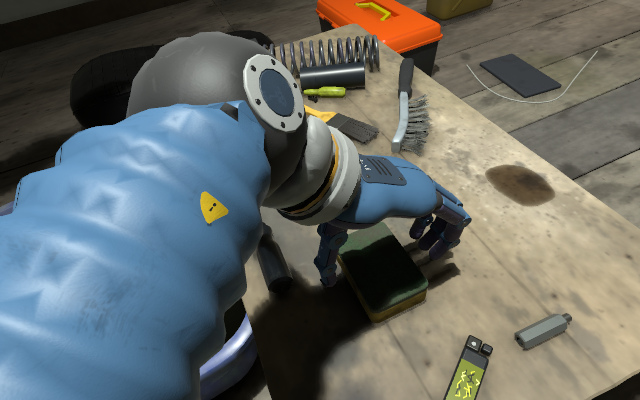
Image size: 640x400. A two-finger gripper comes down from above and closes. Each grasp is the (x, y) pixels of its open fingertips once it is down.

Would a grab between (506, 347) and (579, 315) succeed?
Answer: Yes

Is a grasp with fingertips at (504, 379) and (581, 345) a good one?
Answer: No

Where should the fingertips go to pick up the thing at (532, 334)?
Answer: [[527, 312], [560, 349]]

